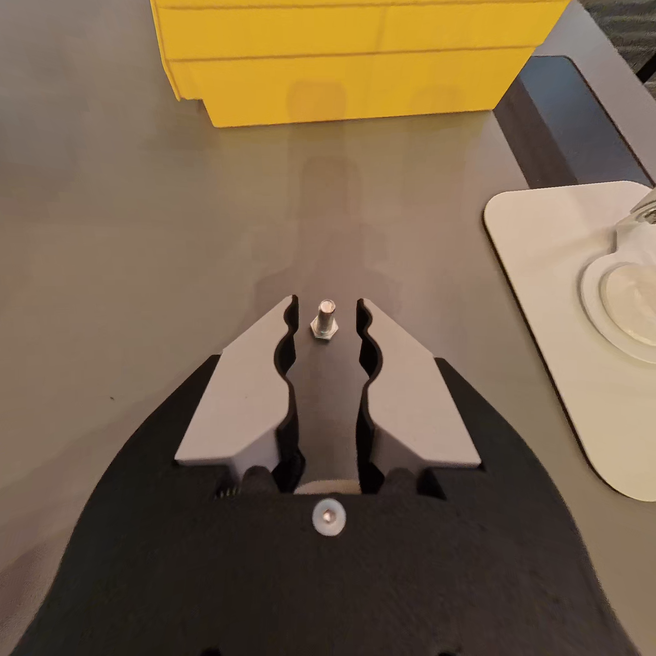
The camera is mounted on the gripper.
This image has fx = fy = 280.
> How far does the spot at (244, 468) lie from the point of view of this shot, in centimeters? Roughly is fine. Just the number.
6
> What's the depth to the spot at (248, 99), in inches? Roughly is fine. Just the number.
9
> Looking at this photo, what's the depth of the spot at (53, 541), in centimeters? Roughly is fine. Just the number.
14
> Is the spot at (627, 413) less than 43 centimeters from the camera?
yes
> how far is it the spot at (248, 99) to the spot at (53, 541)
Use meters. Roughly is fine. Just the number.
0.31
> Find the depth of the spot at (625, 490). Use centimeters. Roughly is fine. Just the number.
16
